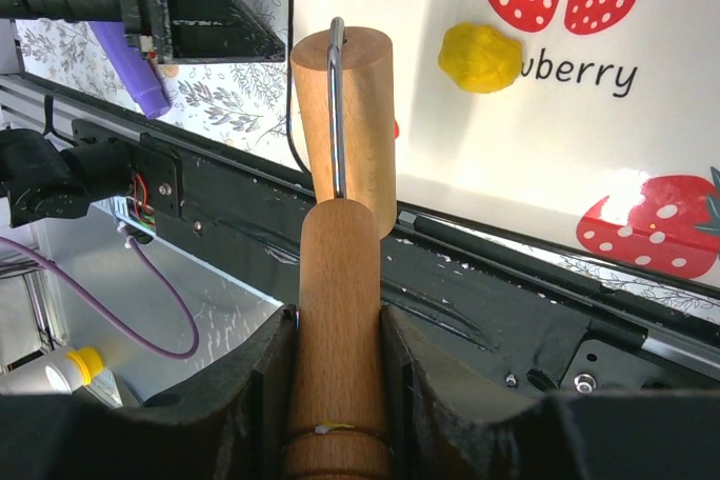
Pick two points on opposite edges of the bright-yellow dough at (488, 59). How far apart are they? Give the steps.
Real size ≈ 4.9 cm
Edge pixels: (439, 54), (521, 63)
Size in pixels = sqrt((521 - 439)^2 + (63 - 54)^2) = 82 px
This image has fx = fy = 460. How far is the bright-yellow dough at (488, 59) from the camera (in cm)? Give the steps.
Depth = focal length * real size / size in pixels = 460 * 4.9 / 82 = 27.5 cm
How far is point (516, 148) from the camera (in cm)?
29.1
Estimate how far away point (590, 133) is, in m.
0.264
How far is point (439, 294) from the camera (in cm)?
36.4
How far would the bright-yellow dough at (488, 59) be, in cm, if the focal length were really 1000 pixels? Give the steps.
Depth = focal length * real size / size in pixels = 1000 * 4.9 / 82 = 59.8 cm
